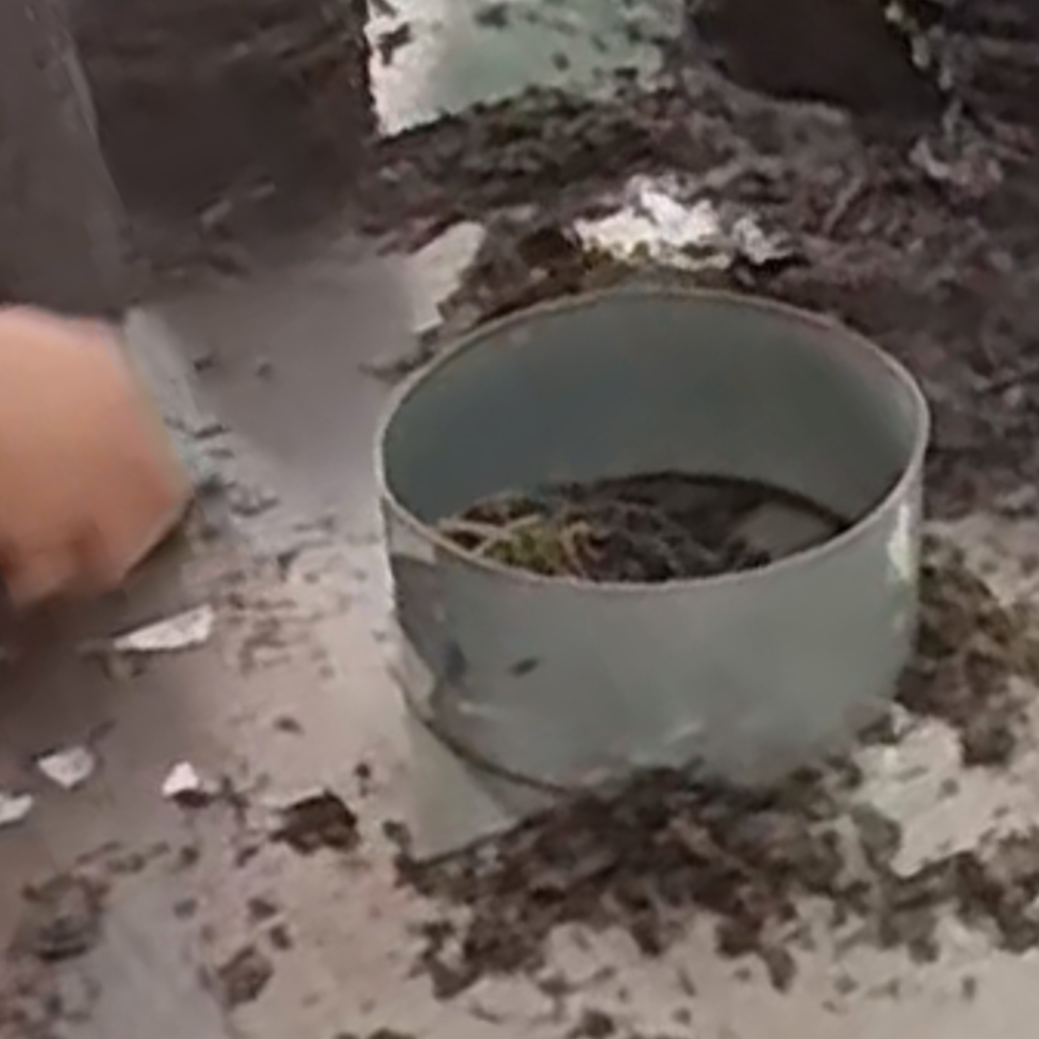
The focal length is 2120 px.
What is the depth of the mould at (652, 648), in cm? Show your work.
Edges: (383, 537), (922, 537)
Real size ≈ 19.4 cm
Apparent size = 922 − 383 = 539 px
Distance = focal length × real size ÷ apparent size = 2120 × 19.4 ÷ 539 = 76.3 cm
